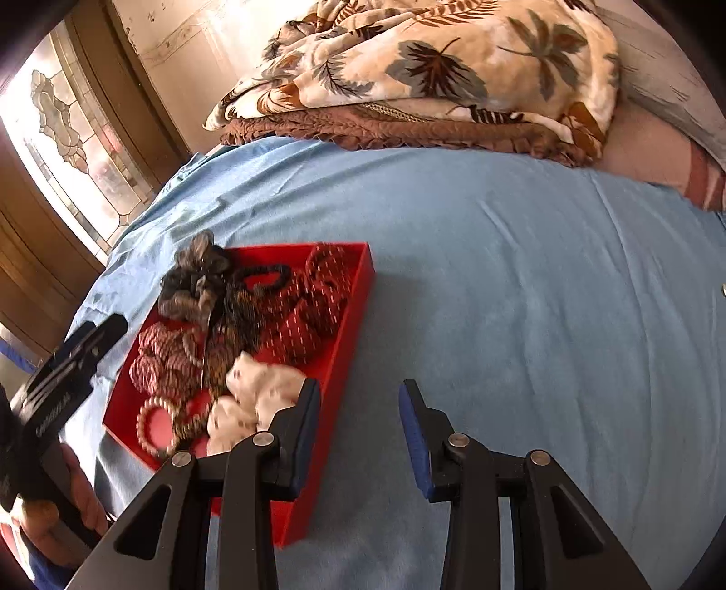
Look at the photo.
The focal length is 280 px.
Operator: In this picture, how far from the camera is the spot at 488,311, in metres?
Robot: around 0.208 m
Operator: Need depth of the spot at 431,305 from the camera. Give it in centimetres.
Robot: around 22.3 cm
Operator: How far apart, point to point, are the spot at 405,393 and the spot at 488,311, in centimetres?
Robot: around 13.8 cm
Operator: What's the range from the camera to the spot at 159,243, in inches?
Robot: around 14.7 in
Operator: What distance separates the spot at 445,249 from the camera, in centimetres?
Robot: around 25.3 cm
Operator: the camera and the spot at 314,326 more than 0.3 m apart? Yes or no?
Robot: no
